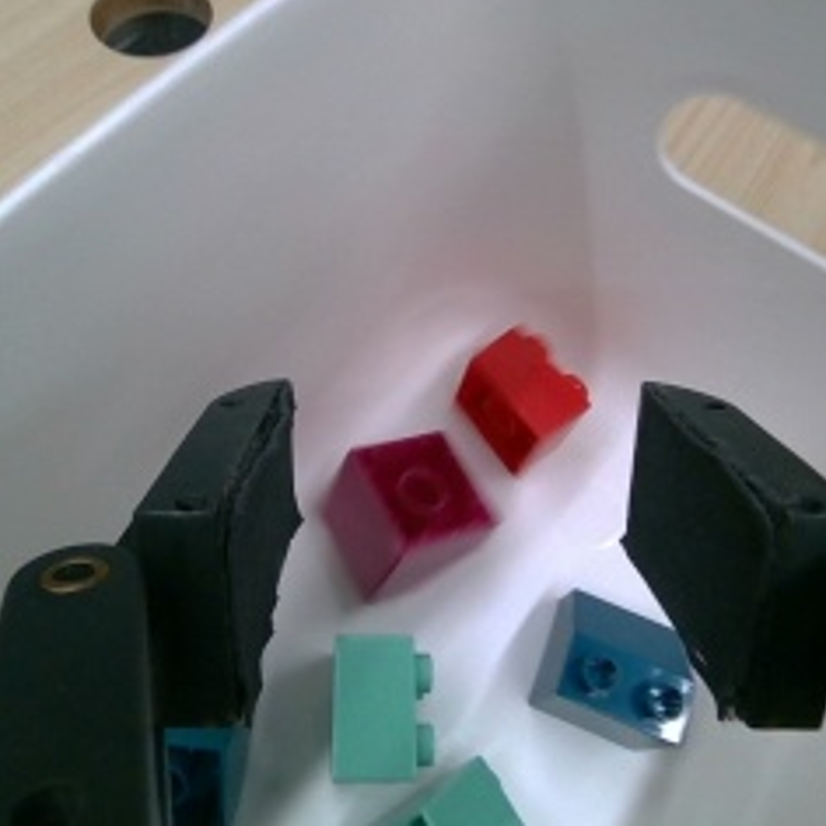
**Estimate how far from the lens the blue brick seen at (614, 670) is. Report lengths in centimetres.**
The depth is 18.2 centimetres.

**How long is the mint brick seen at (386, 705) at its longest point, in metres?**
0.032 metres.

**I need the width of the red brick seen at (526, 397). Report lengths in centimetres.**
I'd say 3.1 centimetres.

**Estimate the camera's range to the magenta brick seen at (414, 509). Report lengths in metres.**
It's about 0.191 metres away.

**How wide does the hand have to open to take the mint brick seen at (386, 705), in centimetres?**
About 1.9 centimetres.

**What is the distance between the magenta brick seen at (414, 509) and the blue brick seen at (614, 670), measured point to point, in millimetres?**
Around 61 millimetres, point to point.

